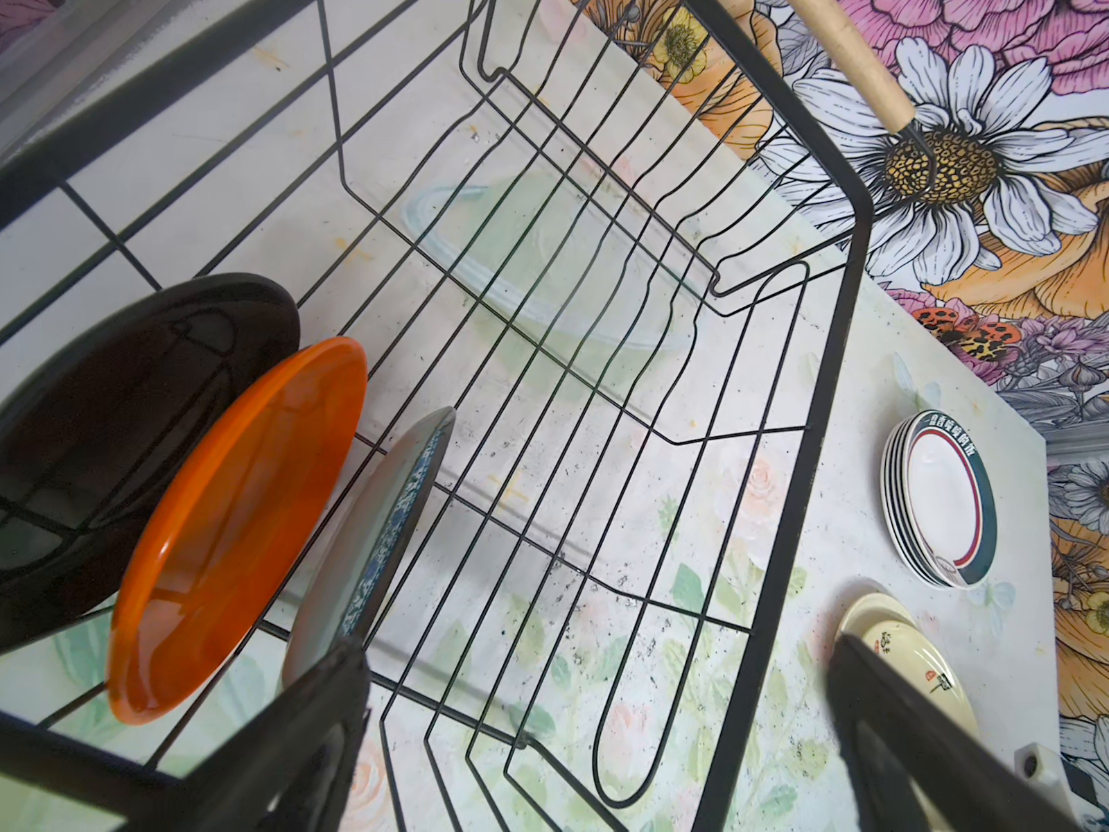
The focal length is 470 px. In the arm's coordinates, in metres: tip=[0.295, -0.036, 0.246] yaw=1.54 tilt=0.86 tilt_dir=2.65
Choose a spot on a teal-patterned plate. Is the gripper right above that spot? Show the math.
Teal-patterned plate: at (384, 532)
Where the gripper would land: (426, 587)
Offset right in the image ≈ -0.037 m
Offset up in the image ≈ 0.027 m
Image right, in the arm's axes = (cos(yaw), sin(yaw)) = (cos(1.54), sin(1.54)) = (0.031, 1.000)
Image up, in the arm's axes = (-sin(yaw), cos(yaw)) = (-1.000, 0.031)
Move = offset right × image right + offset up × image up = -0.037 × (0.031, 1.000) + 0.027 × (-1.000, 0.031) = (-0.028, -0.036) m
Target = tip + move = (0.295, -0.036) + (-0.028, -0.036) = (0.267, -0.072) m
Length of the move = √((-0.028)² + (-0.036)²) = 0.046 m
Lined up (within 0.02 m)? 0.046 ≥ 0.02, so no
